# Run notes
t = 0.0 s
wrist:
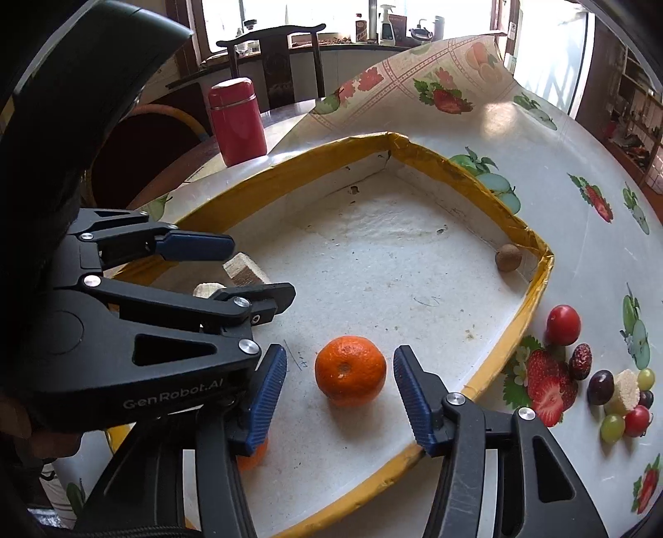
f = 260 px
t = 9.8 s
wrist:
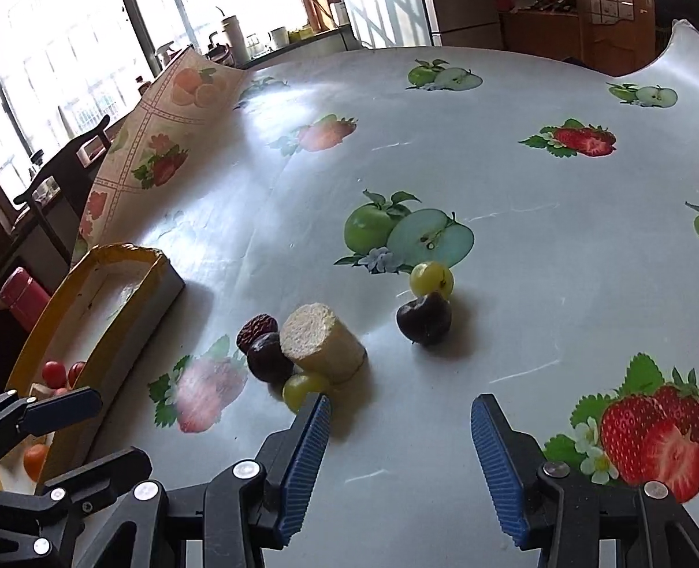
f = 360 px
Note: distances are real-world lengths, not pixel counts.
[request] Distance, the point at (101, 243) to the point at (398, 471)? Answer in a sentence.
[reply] I'd say 49.6 cm.
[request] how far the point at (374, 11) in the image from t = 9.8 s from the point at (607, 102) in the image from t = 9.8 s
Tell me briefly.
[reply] approx 148.1 cm
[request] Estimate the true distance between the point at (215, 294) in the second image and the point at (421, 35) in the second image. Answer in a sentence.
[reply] It's about 149.7 cm.
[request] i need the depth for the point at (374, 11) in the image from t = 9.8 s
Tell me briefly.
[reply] Approximately 129.4 cm.
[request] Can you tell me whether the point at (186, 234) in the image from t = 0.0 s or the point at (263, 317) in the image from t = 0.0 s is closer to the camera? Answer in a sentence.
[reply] It looks like the point at (263, 317) in the image from t = 0.0 s is nearer.
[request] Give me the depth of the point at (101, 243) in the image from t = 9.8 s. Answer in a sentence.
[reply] The point at (101, 243) in the image from t = 9.8 s sits about 42.0 cm away.
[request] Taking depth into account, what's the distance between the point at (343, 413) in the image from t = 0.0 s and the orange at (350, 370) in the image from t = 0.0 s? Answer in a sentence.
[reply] The distance is about 3.4 cm.
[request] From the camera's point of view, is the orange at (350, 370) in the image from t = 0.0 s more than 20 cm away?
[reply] no
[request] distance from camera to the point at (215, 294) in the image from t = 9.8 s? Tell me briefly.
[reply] Roughly 27.2 cm from the viewpoint.
